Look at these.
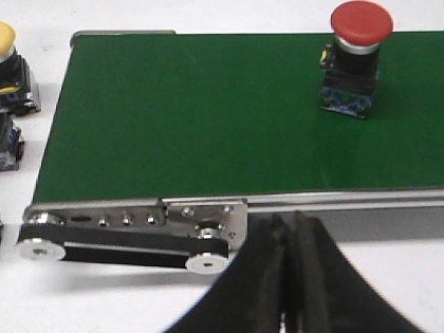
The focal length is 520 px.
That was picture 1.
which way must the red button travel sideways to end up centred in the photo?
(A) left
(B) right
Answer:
(A)
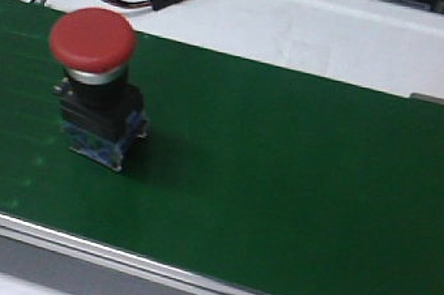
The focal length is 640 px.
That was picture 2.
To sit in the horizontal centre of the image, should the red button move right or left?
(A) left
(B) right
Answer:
(B)
